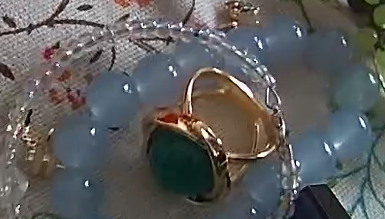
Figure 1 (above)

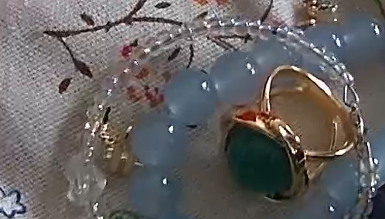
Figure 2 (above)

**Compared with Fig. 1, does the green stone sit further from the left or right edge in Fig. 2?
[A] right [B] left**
B

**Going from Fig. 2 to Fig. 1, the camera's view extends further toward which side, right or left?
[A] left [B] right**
B

